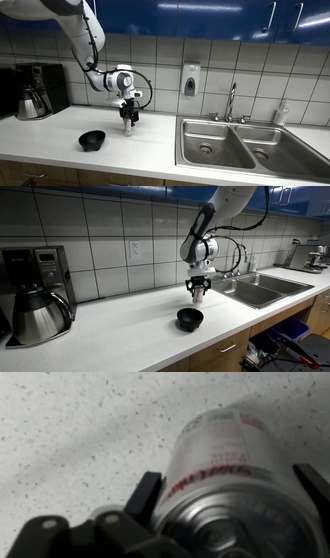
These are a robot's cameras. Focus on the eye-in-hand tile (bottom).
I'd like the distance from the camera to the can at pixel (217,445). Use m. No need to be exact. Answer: Roughly 0.14m.
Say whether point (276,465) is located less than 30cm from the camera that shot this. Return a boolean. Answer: True
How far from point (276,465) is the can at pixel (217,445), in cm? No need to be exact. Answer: roughly 2cm
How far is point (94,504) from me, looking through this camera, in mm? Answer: 241mm from the camera.
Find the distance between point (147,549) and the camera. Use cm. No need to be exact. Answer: The depth is 10cm.
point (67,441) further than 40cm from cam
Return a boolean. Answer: False
